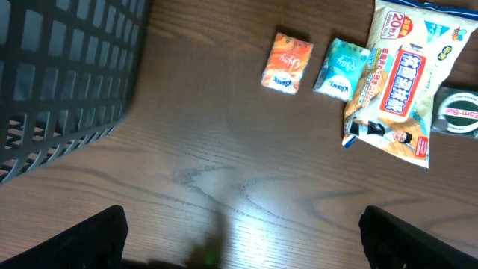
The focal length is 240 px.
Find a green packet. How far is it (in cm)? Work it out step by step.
Pixel: (455, 107)
Edges: (453, 135), (460, 90)
Size in the image = sqrt((460 - 453)^2 + (135 - 90)^2) = 46 px
True size ≈ 6.3 cm
Distance from the camera = focal length * true size / size in the image = 240 * 6.3 / 46 = 32.9 cm
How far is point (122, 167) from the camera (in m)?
0.40
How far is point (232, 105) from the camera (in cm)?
37.4
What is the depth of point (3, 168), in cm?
17.1
